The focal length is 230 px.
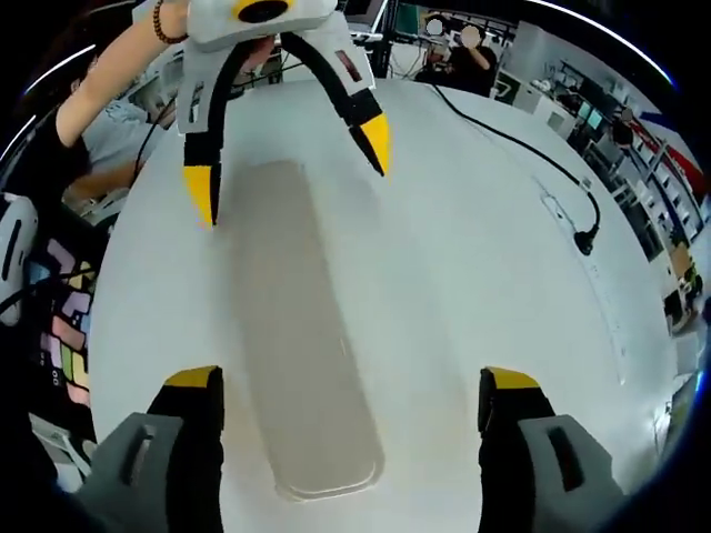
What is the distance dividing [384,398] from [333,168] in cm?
20.8

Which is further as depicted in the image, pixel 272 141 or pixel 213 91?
pixel 272 141

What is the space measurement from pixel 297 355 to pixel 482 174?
0.285 metres

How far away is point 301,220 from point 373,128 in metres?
0.092

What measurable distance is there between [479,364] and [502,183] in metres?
0.232

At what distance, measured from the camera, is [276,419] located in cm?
11.3

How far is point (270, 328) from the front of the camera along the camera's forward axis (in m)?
0.142

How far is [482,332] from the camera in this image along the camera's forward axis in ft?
0.486

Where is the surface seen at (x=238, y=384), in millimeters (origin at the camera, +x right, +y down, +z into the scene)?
(-71, 74, 120)

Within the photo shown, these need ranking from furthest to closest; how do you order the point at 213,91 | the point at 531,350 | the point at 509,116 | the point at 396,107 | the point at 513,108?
the point at 513,108, the point at 509,116, the point at 396,107, the point at 531,350, the point at 213,91

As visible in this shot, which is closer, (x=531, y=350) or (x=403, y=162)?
(x=531, y=350)

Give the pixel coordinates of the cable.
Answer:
(537, 152)

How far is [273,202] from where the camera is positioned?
7.70 inches

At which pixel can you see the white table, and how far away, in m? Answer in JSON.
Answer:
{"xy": [478, 255], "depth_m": 0.182}

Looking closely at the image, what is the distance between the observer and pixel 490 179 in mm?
245

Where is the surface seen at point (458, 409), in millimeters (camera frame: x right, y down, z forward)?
(69, 93, 120)

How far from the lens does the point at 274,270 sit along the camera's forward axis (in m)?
0.163

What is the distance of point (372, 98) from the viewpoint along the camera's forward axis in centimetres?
12.9

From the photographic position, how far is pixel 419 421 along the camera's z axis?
0.117 metres
